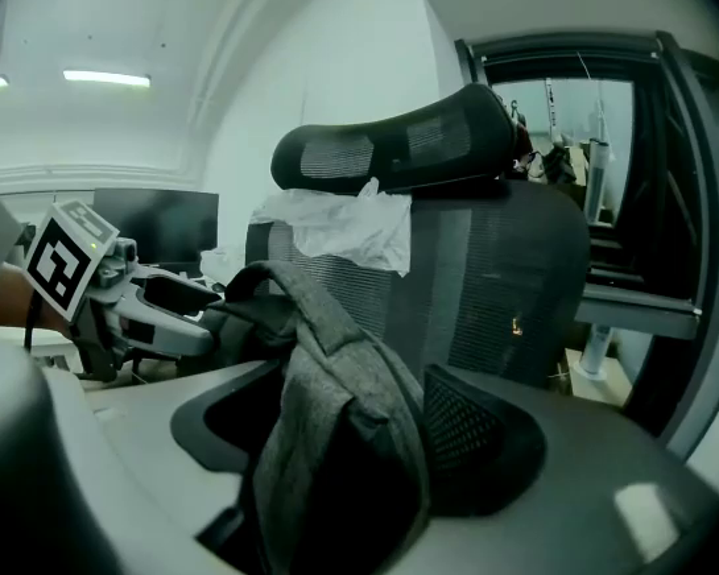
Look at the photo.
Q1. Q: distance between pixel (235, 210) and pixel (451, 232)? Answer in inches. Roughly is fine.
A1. 60

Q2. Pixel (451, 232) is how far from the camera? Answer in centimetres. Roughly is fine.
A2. 24

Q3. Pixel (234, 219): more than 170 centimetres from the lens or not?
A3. no

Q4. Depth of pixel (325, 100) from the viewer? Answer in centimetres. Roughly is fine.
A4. 55

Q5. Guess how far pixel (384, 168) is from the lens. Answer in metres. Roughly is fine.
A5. 0.28

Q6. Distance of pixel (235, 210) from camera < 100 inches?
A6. yes

